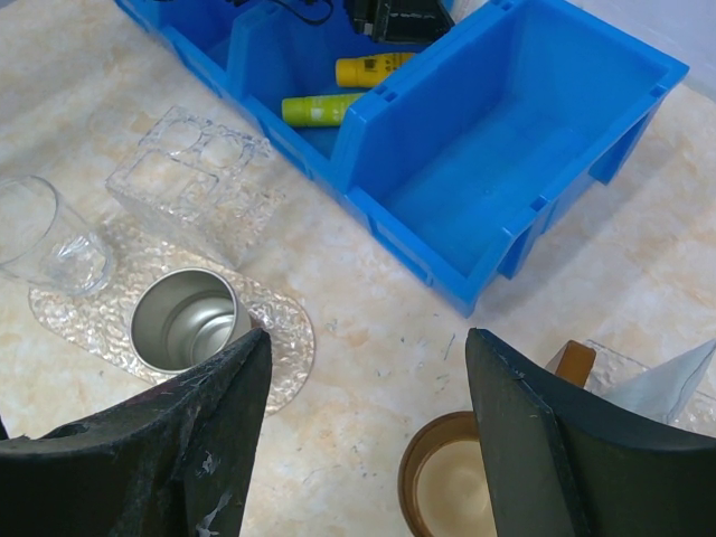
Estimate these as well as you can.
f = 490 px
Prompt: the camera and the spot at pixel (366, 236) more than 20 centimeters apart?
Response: Yes.

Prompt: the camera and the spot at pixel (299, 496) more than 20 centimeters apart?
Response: Yes.

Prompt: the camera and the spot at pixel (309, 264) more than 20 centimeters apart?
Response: Yes.

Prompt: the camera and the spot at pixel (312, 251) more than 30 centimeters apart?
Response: Yes.

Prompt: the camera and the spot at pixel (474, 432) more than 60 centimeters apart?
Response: No.

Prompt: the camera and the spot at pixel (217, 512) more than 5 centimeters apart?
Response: Yes.

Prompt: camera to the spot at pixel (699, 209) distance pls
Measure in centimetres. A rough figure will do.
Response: 42

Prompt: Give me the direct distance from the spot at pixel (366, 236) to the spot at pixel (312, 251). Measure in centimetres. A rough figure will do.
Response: 5

